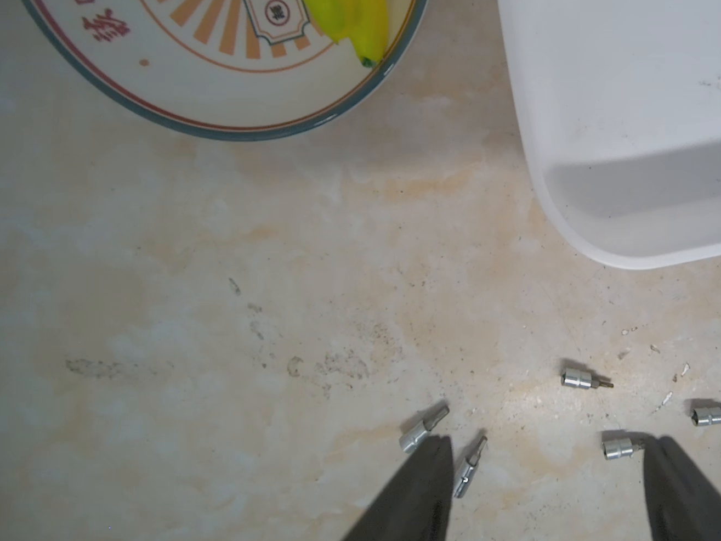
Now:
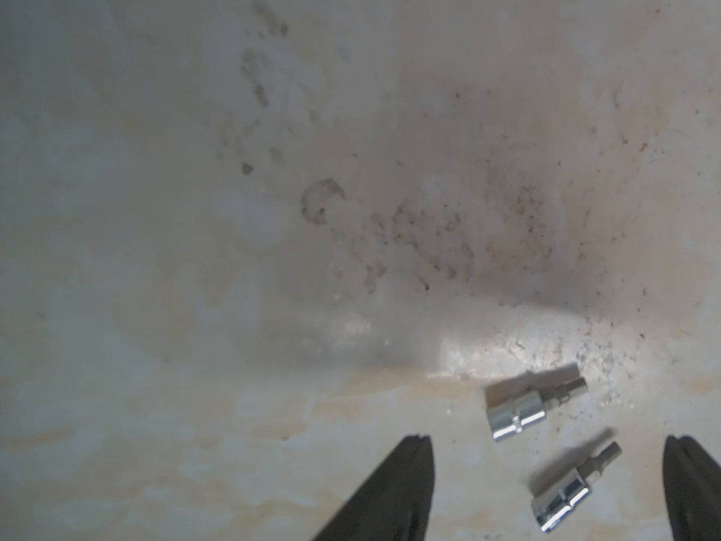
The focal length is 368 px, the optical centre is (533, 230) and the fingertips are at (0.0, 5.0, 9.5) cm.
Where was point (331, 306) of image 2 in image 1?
[314, 410]
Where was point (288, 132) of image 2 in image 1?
[273, 345]
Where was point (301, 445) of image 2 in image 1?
[325, 481]
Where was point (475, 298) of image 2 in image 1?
[375, 383]
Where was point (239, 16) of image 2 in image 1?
[244, 312]
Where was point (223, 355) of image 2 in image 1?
[279, 447]
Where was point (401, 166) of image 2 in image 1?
[320, 339]
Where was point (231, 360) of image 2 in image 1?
[283, 448]
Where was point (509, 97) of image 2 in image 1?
[352, 293]
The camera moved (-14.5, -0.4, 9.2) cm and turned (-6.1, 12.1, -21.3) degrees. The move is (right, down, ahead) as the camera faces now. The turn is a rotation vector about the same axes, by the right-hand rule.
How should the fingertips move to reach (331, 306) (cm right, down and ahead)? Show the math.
Match in image 1: (314, 410)
Lens distortion: small
Without the rotation = (314, 410) rotated by (6.1, -12.1, 21.3) degrees = (149, 274)
Disparity in x = 149 - 331 = -182 px
Pixels from centre = 149 - 533 = -384 px
Depth = (focal length * move right - pixels from centre * move ahead) / disparity = (368 * (-14.5) - (-384) * 9.2) / (-182) = (-5336 - (-3532.8)) / (-182) = -1803.2 / (-182) = 9.9 cm
Right of the camera ~ -5.5 cm
Down from the camera ~ 1.9 cm
Offset = (right, down, depth) - fingertips = (-5.5, 1.9, 9.9) - (0.0, 5.0, 9.5) = (-5.5, -3.1, 0.4) cm
Between the fingers? no
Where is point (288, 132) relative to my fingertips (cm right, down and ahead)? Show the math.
Match in image 1: (273, 345)
Lens distortion: small
Without the rotation = (273, 345) rotated by (6.1, -12.1, 21.3) degrees = (117, 187)
Disparity in x = 117 - 288 = -171 px
Pixels from centre = 117 - 533 = -416 px
Depth = (focal length * move right - pixels from centre * move ahead) / disparity = (368 * (-14.5) - (-416) * 9.2) / (-171) = (-5336 - (-3827.2)) / (-171) = -1508.8 / (-171) = 8.8 cm
Right of the camera ~ -5.9 cm
Down from the camera ~ -2.2 cm
Offset = (right, down, depth) - fingertips = (-5.9, -2.2, 8.8) - (0.0, 5.0, 9.5) = (-5.9, -7.2, -0.7) cm
Between the fingers? no
